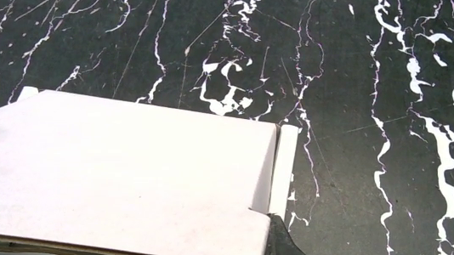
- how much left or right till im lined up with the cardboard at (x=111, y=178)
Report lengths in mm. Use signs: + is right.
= -45
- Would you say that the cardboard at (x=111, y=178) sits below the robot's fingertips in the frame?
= no
